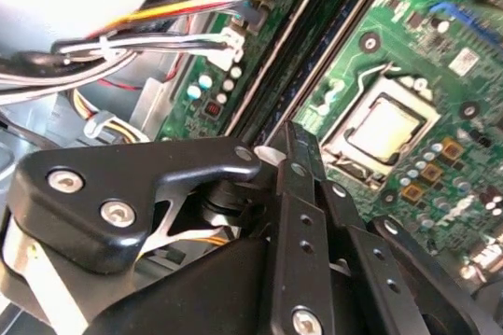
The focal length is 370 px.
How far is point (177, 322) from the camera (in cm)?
6.3
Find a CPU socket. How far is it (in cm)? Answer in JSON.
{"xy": [382, 125], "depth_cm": 22.5}
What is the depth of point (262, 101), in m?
0.220
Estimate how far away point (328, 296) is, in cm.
7.4
